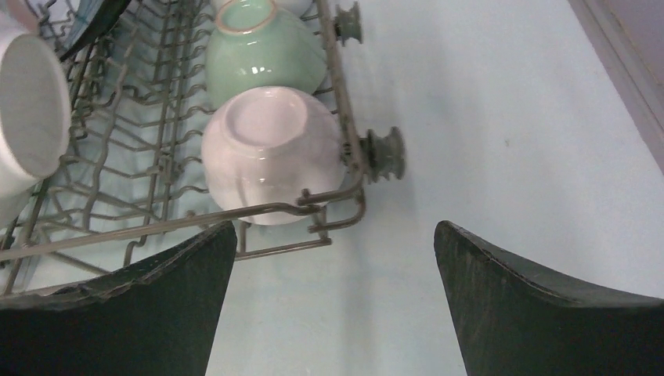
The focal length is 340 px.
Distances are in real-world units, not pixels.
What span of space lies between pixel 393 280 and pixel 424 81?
0.637 feet

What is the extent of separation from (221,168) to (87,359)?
0.17 meters

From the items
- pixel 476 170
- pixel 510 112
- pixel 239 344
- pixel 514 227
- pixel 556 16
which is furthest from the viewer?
pixel 556 16

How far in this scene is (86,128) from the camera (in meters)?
0.32

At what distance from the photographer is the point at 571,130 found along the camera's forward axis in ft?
0.93

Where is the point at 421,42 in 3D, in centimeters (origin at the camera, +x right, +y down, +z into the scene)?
(9.0, -15.2, 34.9)

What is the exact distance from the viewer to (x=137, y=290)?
3.08 inches

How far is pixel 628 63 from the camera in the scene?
0.32 metres

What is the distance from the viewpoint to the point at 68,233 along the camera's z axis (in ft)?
0.90

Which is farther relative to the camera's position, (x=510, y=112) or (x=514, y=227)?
(x=510, y=112)

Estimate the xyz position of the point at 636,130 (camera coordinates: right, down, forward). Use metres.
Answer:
(0.251, -0.048, 0.277)

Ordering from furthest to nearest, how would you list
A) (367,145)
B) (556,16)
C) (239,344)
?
(556,16) → (239,344) → (367,145)

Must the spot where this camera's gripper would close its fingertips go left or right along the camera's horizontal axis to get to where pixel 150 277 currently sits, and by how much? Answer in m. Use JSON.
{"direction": "left", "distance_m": 0.047}

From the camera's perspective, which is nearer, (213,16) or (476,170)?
(476,170)

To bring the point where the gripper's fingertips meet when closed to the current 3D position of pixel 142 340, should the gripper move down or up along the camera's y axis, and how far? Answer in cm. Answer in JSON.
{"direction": "down", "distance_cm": 1.8}

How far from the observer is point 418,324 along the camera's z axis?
0.724 feet

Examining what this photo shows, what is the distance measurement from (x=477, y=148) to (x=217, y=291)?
236 millimetres

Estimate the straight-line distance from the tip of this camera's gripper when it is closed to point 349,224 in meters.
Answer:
0.05

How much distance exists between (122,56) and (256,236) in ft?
0.94

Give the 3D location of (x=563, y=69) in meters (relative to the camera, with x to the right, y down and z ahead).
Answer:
(0.216, -0.113, 0.315)

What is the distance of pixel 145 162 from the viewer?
302 millimetres

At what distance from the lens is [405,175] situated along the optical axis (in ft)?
0.90

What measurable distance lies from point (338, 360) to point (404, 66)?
0.27m

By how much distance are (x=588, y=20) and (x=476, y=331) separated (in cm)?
40.9

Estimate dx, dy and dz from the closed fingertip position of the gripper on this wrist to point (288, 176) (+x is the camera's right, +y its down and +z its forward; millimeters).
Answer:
(-30, -26, 72)

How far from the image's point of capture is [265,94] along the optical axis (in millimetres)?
242

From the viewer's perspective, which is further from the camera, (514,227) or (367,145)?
(514,227)
